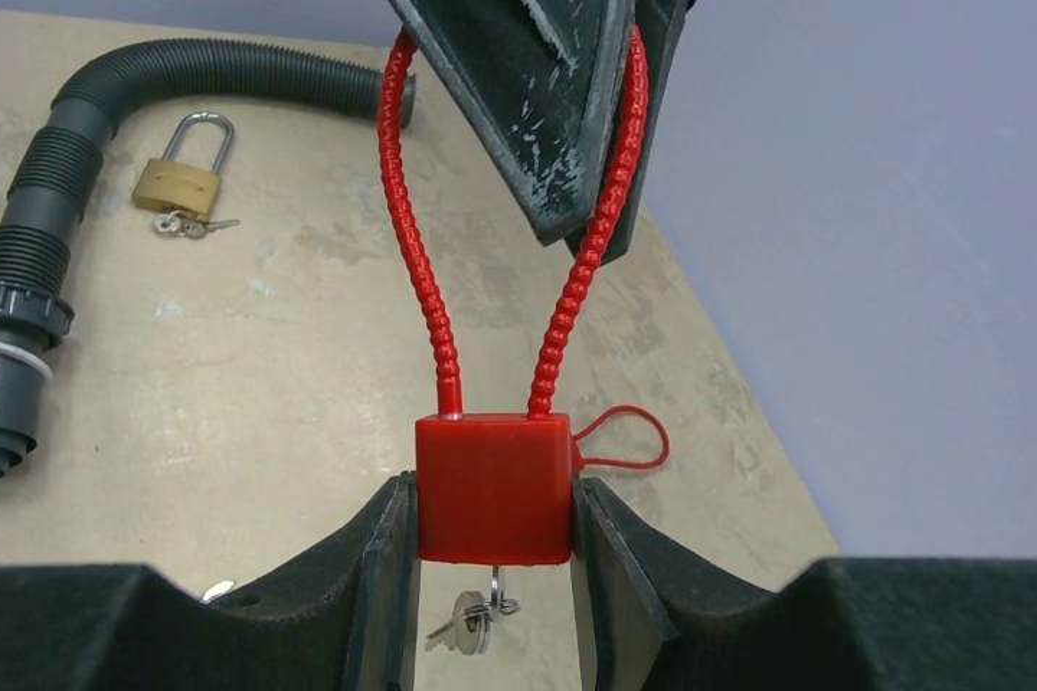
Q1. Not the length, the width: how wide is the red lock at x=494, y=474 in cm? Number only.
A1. 3.2

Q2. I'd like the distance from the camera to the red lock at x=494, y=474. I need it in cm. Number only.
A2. 13.0

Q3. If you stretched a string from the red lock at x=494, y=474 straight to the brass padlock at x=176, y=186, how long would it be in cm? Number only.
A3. 49.5

